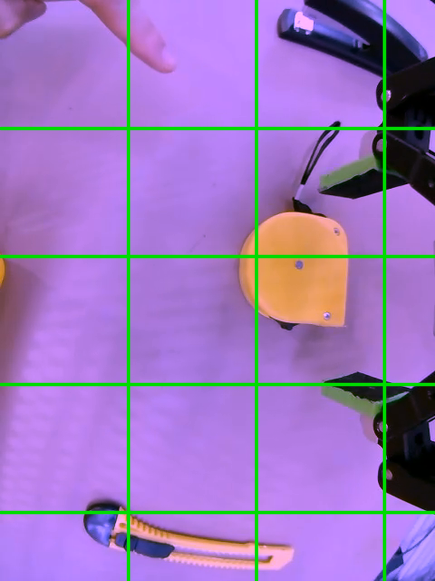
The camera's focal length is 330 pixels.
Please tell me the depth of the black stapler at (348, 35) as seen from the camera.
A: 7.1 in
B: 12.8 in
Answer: A
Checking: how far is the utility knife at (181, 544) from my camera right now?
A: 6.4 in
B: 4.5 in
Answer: A
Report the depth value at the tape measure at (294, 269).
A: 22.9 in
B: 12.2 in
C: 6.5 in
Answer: C
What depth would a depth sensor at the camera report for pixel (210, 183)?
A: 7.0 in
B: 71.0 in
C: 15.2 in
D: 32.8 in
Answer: A
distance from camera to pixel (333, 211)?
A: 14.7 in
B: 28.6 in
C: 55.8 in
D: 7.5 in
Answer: D
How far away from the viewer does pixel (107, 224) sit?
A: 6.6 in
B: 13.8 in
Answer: A
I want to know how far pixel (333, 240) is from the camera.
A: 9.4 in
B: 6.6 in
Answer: B
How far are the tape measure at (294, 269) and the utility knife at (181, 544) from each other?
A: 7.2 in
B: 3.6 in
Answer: A
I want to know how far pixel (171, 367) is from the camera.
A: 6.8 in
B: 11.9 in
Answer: A
